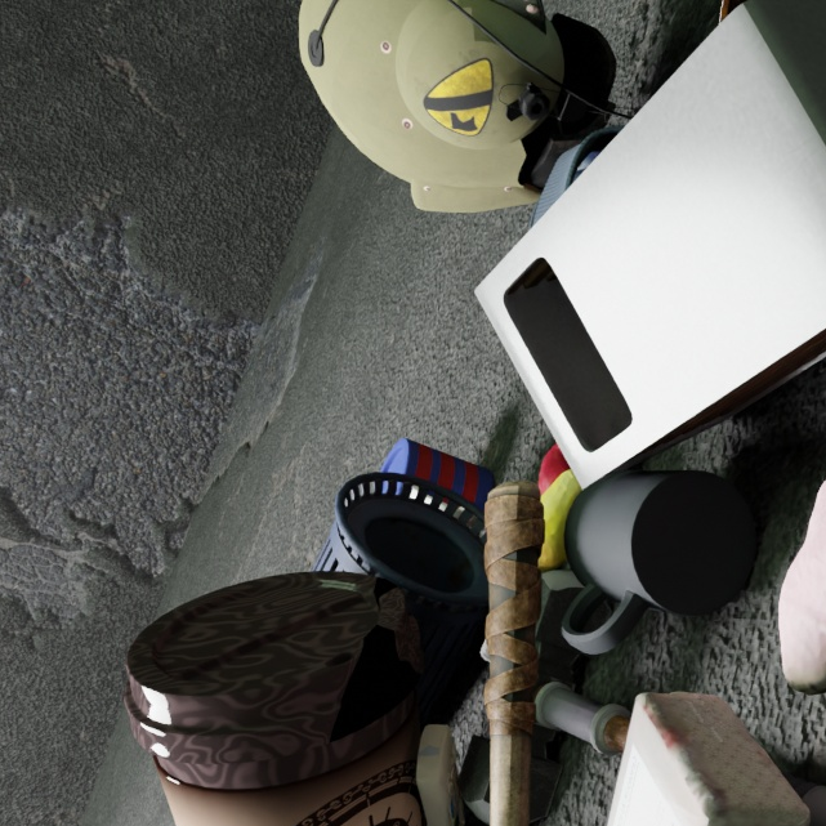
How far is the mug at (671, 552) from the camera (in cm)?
60.1
